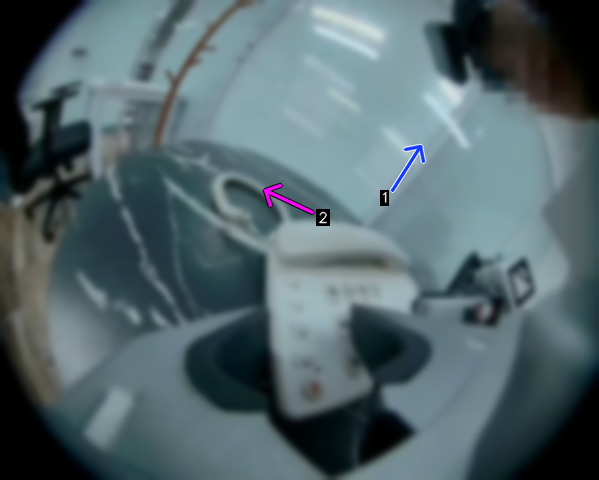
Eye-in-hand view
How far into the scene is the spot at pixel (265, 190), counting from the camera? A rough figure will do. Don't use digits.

two hundred forty-six millimetres

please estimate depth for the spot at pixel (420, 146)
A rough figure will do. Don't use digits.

four hundred eighty-two millimetres

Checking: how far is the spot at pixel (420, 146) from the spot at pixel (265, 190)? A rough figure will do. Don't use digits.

seven hundred sixty-two millimetres

